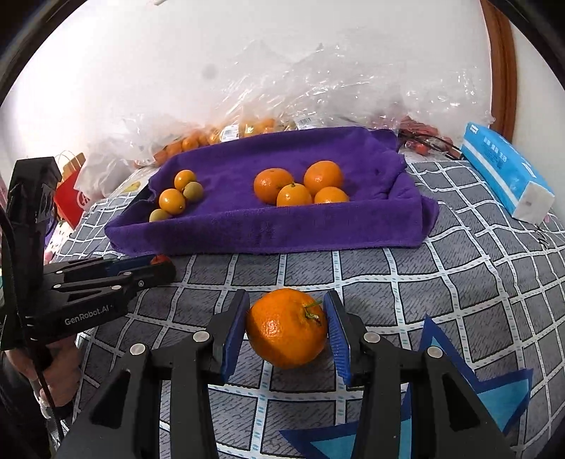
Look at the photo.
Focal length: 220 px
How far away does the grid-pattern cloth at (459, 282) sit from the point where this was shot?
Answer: Roughly 4.7 inches
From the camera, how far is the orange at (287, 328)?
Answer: Roughly 3.6 inches
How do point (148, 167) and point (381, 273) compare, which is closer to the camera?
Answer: Point (381, 273)
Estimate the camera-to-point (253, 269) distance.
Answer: Roughly 6.8 inches
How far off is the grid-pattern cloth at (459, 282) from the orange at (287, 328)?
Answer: Roughly 5.1 inches
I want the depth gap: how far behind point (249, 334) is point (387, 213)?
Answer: Roughly 2.0 inches
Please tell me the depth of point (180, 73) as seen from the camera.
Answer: Roughly 14.9 inches
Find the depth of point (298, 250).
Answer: Roughly 6.8 inches
